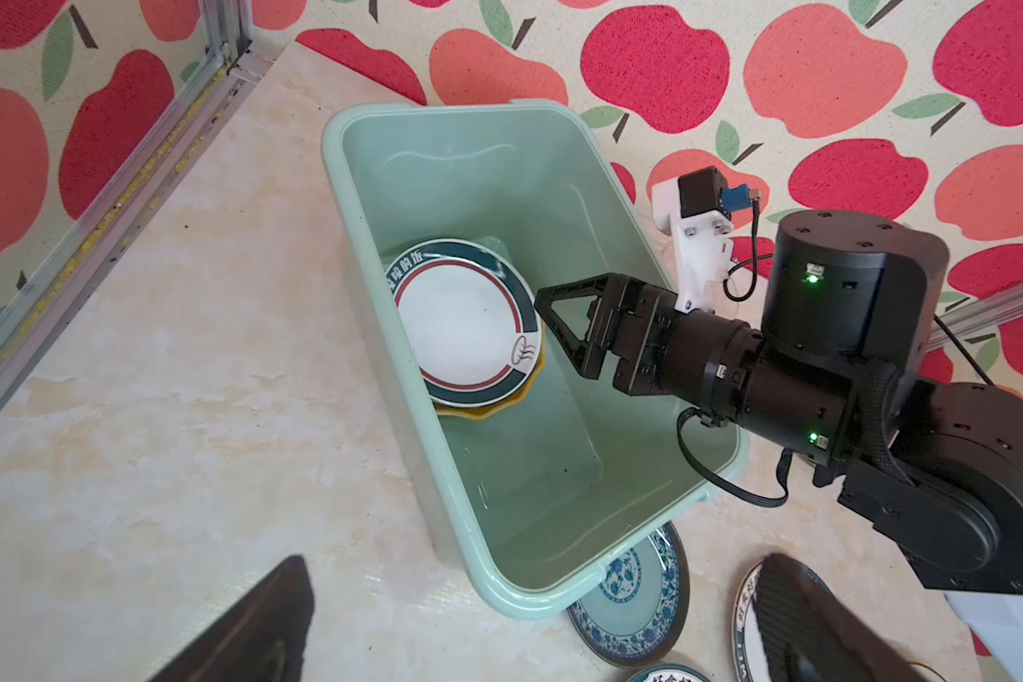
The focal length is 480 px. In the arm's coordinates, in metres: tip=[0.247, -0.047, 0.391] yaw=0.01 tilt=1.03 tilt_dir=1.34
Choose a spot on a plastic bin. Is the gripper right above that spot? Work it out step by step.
Plastic bin: at (544, 486)
Spot straight below the gripper: (360, 594)
Error right in the image ≈ 0.170 m
Error up in the image ≈ 0.091 m
Image right, in the arm's axes = (cos(yaw), sin(yaw)) = (cos(0.01), sin(0.01)) = (1.000, 0.010)
Image up, in the arm's axes = (-sin(yaw), cos(yaw)) = (-0.010, 1.000)
Move = error right × image right + error up × image up = 0.170 × (1.000, 0.010) + 0.091 × (-0.010, 1.000) = (0.169, 0.093) m
Target = tip + move = (0.247, -0.047) + (0.169, 0.093) = (0.416, 0.046) m
Distance to move = √(0.169² + 0.093²) = 0.193 m
Lined up (within 0.02 m)? 0.193 ≥ 0.02, so no
